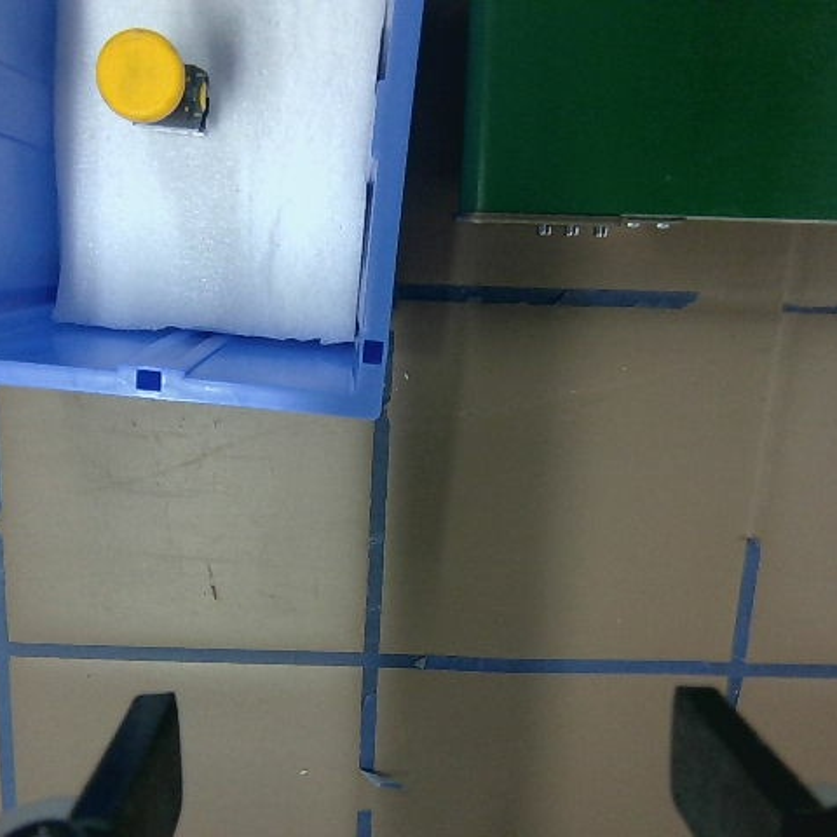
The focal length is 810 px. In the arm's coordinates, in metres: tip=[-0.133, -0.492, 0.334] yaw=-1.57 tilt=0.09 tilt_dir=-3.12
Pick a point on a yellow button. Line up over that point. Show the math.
Yellow button: at (143, 77)
Where the gripper would land: (376, 407)
Error right in the picture ≈ -0.106 m
Error up in the picture ≈ 0.167 m
Picture right, in the arm's axes = (cos(yaw), sin(yaw)) = (cos(-1.57), sin(-1.57)) = (0.001, -1.000)
Picture up, in the arm's axes = (-sin(yaw), cos(yaw)) = (1.000, 0.001)
Move = error right × picture right + error up × picture up = -0.106 × (0.001, -1.000) + 0.167 × (1.000, 0.001) = (0.167, 0.106) m
Target = tip + move = (-0.133, -0.492) + (0.167, 0.106) = (0.034, -0.386) m
Distance to move = √(0.167² + 0.106²) = 0.198 m
Lined up before moving (within 0.02 m)? 0.198 ≥ 0.02, so no
